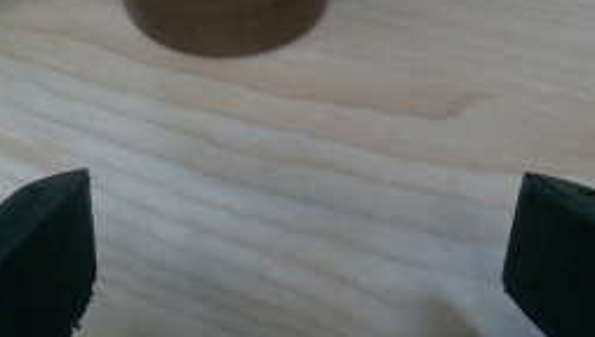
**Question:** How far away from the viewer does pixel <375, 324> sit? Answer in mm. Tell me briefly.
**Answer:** Pixel <375, 324> appears at a camera distance of 111 mm.

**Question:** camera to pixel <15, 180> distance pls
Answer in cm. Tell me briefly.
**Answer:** The distance between the lens and pixel <15, 180> is 12.4 cm.

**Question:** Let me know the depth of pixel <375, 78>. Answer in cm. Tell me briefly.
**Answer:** Pixel <375, 78> appears at a camera distance of 14.9 cm.

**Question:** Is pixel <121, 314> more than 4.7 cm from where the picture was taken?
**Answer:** yes

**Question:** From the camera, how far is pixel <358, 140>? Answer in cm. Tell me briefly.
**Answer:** Along the camera's viewing axis, pixel <358, 140> is 13.7 cm out.

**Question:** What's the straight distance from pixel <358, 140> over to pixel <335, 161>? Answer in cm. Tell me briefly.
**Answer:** The distance from pixel <358, 140> to pixel <335, 161> is 0.9 cm.

